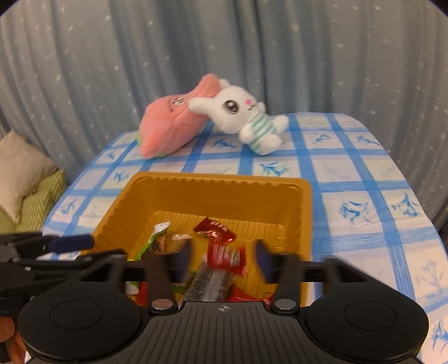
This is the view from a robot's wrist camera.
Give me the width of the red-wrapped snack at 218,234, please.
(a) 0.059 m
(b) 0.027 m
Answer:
b
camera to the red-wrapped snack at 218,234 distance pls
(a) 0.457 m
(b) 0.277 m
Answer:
b
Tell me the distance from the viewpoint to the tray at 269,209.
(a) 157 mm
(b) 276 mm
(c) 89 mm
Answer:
b
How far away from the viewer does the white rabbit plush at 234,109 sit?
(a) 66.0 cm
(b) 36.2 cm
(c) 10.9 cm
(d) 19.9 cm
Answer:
b
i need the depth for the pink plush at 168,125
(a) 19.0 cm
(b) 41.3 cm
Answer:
b
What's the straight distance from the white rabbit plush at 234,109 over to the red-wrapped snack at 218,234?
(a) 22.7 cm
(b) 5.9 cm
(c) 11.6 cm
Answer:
a
